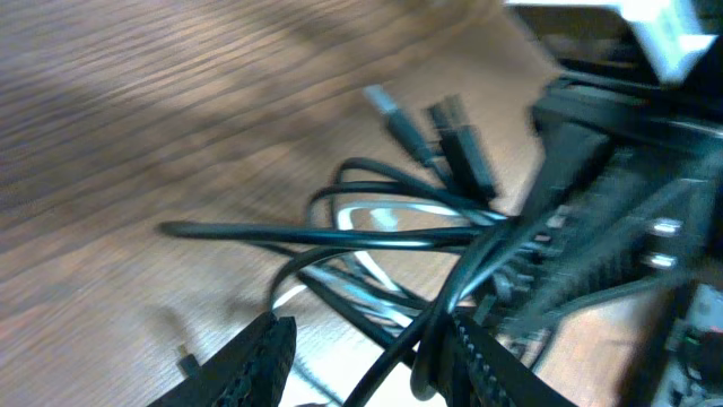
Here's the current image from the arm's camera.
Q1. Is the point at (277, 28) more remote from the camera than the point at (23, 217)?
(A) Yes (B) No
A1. (A) Yes

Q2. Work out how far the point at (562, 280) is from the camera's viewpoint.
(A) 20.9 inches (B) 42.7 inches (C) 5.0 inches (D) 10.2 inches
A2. (C) 5.0 inches

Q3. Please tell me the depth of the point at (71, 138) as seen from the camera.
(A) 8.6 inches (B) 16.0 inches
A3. (A) 8.6 inches

